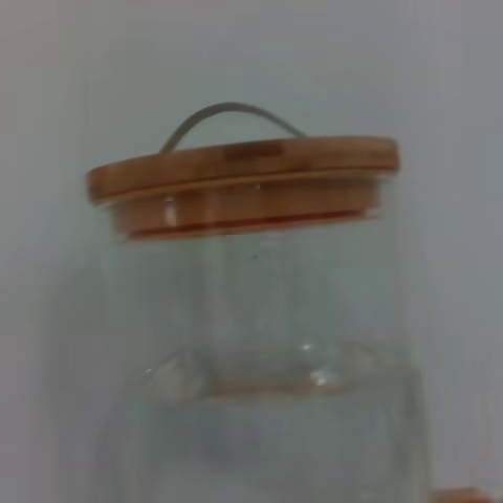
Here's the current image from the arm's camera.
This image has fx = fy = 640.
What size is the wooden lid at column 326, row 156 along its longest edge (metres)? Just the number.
0.136
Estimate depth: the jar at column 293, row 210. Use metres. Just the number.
0.252
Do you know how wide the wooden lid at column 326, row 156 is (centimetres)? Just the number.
1.5
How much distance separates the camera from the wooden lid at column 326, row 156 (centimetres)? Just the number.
24.7
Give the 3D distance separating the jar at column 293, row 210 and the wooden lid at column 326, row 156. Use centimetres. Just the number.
2.4
